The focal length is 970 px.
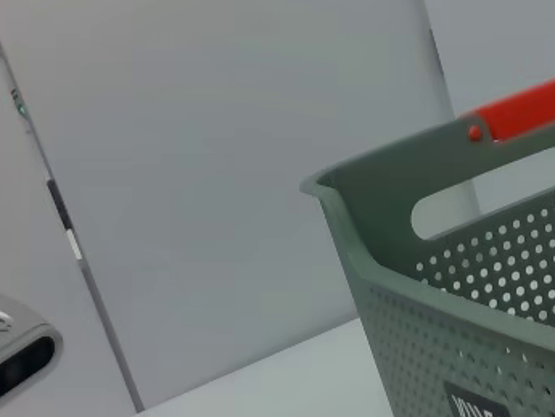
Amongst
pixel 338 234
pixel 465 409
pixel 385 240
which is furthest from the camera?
pixel 385 240

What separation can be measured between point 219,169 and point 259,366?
0.181 m

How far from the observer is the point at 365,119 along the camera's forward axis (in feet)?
2.968

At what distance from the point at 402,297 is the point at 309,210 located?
1.531 ft

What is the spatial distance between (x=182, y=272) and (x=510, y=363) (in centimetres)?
53.5

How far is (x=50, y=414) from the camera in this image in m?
0.858

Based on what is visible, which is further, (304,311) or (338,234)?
(304,311)

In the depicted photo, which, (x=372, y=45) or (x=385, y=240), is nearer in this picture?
(x=385, y=240)

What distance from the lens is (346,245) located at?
1.595ft

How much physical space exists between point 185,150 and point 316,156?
0.120m

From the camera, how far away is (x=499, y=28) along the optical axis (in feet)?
2.656

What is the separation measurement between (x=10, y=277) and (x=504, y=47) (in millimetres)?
457

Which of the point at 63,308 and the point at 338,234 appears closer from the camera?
the point at 338,234

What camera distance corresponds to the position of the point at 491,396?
15.57 inches

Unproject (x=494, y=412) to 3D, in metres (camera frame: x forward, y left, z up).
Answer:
(0.396, -0.089, -0.084)

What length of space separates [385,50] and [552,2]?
0.199 metres

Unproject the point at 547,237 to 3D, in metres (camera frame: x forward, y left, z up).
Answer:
(0.614, -0.173, -0.019)

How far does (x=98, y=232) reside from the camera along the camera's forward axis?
0.850 meters

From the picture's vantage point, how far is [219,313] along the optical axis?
88.7 cm

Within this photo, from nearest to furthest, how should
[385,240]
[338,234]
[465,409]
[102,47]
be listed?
[465,409]
[338,234]
[385,240]
[102,47]

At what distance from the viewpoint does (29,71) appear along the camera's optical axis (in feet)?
2.683

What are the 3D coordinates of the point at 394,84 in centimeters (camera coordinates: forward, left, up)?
(90.9, -11.0, 11.6)

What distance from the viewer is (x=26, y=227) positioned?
0.834m
